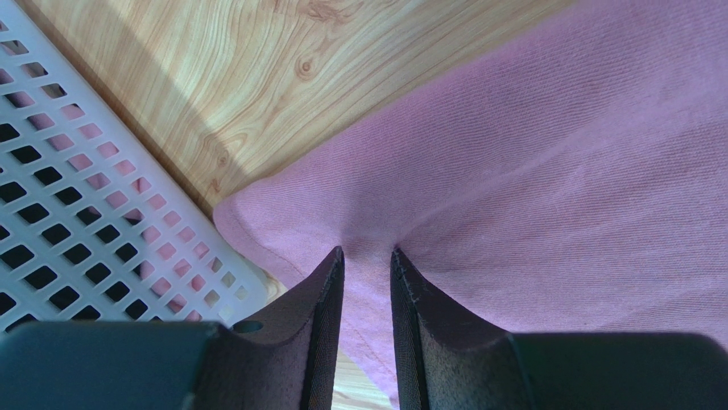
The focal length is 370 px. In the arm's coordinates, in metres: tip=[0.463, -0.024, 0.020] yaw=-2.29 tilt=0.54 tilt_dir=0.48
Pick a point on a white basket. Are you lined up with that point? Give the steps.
White basket: at (94, 265)
Spot straight below the gripper: (369, 253)
Gap right in the picture ≈ -0.092 m
Gap up in the picture ≈ -0.002 m
Picture right, in the arm's axes = (cos(yaw), sin(yaw)) = (cos(-2.29), sin(-2.29)) = (-0.659, -0.752)
Picture up, in the arm's axes = (-sin(yaw), cos(yaw)) = (0.752, -0.659)
Move = gap right × picture right + gap up × picture up = -0.092 × (-0.659, -0.752) + (-0.002) × (0.752, -0.659) = (0.059, 0.071) m
New position = tip + move = (0.463, -0.024) + (0.059, 0.071) = (0.522, 0.047) m
Length of the move = √(0.059² + 0.071²) = 0.092 m
Lined up (within 0.02 m)? 0.092 ≥ 0.02, so no
